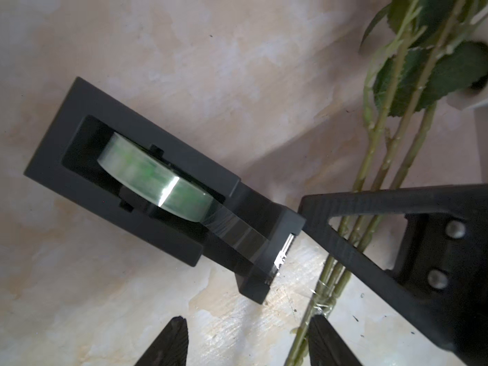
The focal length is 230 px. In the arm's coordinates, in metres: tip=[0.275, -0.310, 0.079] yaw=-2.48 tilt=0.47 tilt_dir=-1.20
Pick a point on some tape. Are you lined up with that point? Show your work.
Tape: pixel (154, 186)
Spot straight below the gripper: (230, 276)
Error right in the image ≈ -0.034 m
Error up in the image ≈ 0.056 m
Image right, in the arm's axes = (cos(yaw), sin(yaw)) = (cos(-2.48), sin(-2.48)) = (-0.789, -0.614)
Image up, in the arm's axes = (-sin(yaw), cos(yaw)) = (0.614, -0.789)
Move = error right × image right + error up × image up = -0.034 × (-0.789, -0.614) + 0.056 × (0.614, -0.789) = (0.061, -0.023) m
Target = tip + move = (0.275, -0.310) + (0.061, -0.023) = (0.336, -0.333) m
Distance to move = √(0.061² + (-0.023)²) = 0.065 m
Lined up (within 0.02 m)? 0.065 ≥ 0.02, so no
